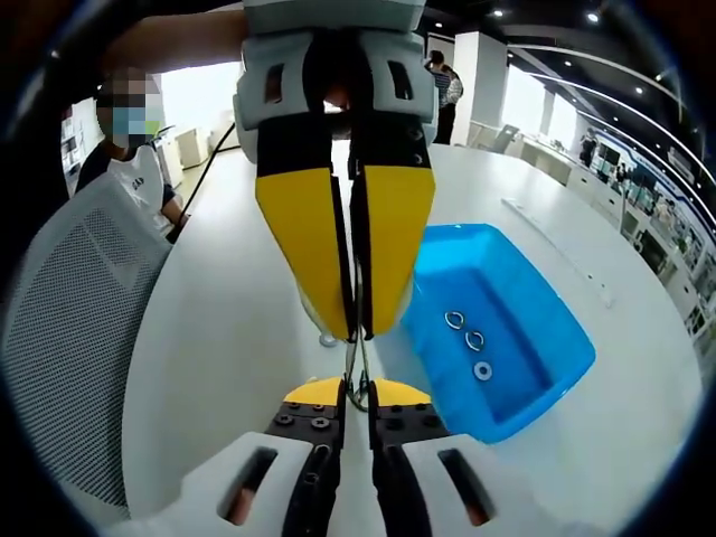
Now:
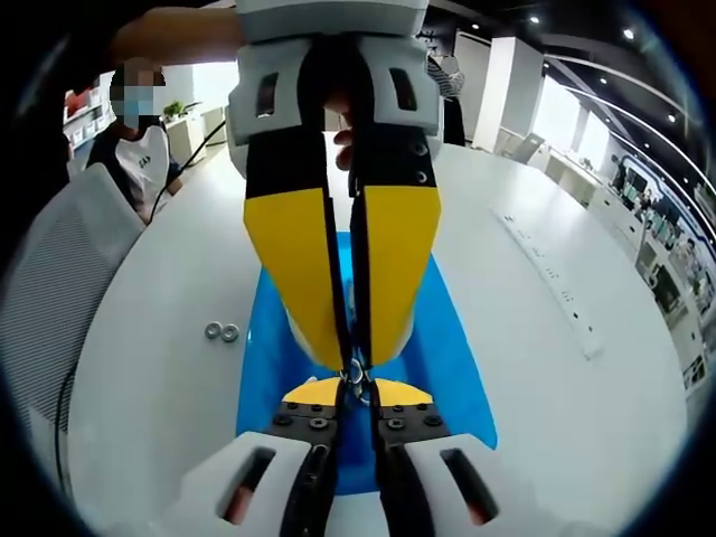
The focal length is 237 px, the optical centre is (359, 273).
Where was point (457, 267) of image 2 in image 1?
hidden
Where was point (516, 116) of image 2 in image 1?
[485, 108]
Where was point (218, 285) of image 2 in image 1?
hidden
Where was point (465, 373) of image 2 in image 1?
[560, 313]
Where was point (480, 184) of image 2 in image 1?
[486, 179]
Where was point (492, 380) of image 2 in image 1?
hidden
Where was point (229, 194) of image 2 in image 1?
hidden
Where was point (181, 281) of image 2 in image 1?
[257, 294]
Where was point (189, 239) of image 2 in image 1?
[243, 251]
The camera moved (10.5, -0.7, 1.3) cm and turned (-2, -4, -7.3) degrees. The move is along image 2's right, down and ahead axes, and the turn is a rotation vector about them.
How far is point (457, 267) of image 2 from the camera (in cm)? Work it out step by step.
Same point in image 1: hidden, so can't triangulate
Estimated depth ≈ 24.1 cm
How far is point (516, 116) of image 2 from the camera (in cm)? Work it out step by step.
Same point in image 1: (485, 108)
Lens distortion: too large to triangulate
Estimated depth ≈ 261.3 cm
